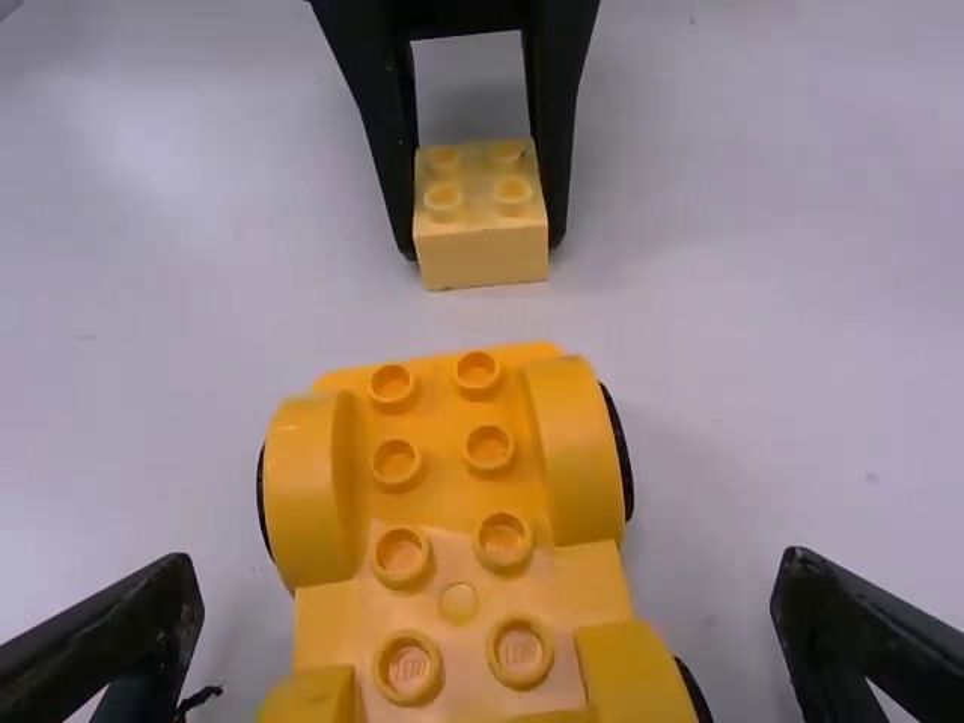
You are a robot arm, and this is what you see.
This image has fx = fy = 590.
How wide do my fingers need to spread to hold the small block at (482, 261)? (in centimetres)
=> Just about 3.2 centimetres.
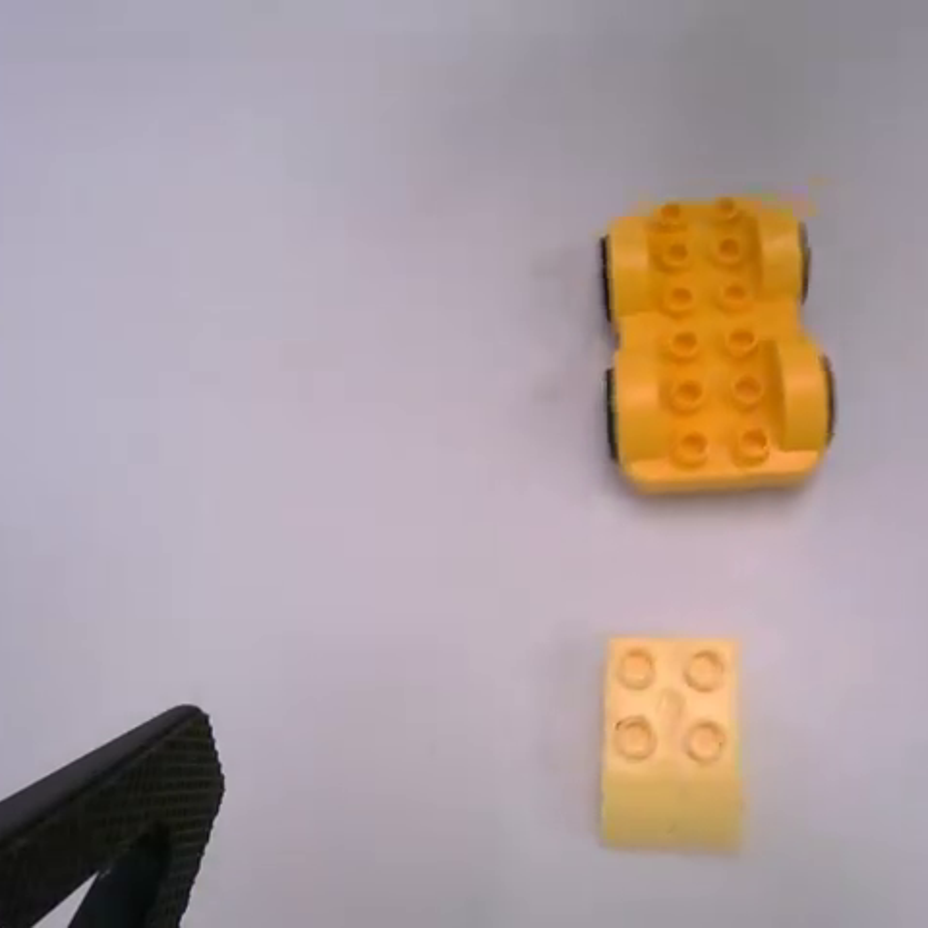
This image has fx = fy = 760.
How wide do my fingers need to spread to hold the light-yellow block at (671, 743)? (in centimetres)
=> Just about 3.1 centimetres.
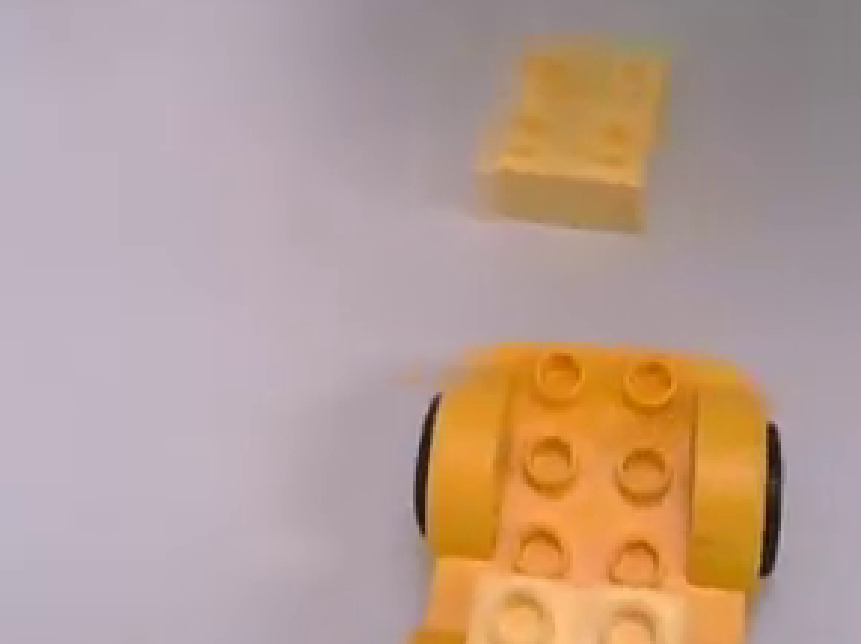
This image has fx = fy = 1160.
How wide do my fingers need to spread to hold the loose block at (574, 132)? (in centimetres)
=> Just about 3.5 centimetres.
